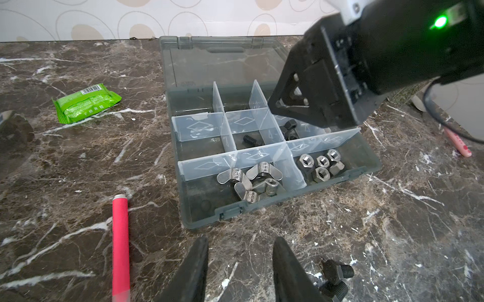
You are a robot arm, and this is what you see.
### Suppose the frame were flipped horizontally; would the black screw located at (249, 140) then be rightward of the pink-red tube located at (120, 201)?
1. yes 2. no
2

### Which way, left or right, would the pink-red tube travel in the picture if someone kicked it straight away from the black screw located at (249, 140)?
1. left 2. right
1

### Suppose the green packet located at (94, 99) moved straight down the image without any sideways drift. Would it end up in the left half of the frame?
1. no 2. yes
2

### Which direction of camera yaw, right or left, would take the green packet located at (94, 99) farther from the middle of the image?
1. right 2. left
1

